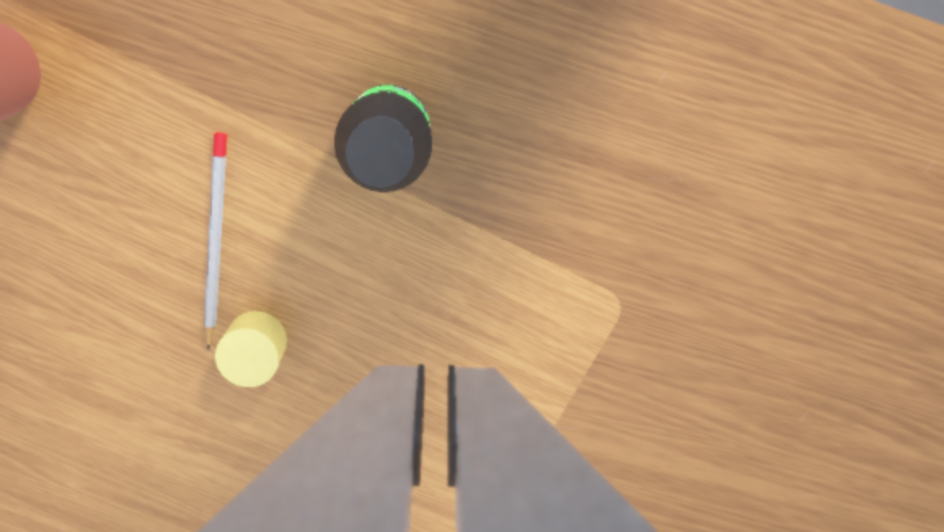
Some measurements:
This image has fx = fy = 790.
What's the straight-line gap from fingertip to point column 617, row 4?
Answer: Roughly 37.2 cm.
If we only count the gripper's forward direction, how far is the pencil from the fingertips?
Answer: Roughly 33.4 cm.
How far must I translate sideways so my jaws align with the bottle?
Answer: 2.5 cm to the left.
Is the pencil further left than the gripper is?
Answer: Yep.
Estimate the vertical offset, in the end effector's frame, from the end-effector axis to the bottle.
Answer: 0.2 cm up.
